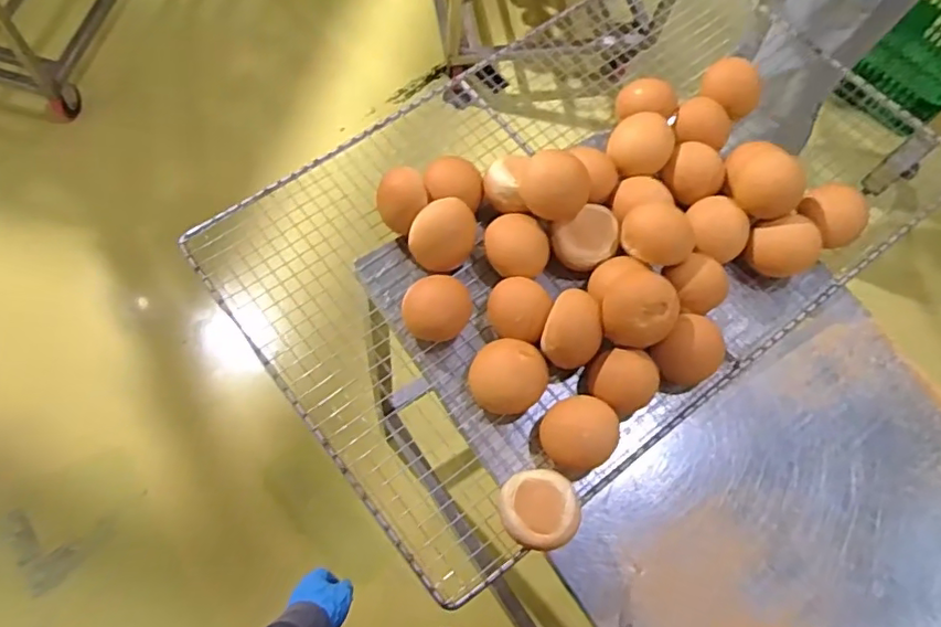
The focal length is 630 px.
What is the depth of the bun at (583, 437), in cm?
67.3
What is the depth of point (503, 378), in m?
0.67
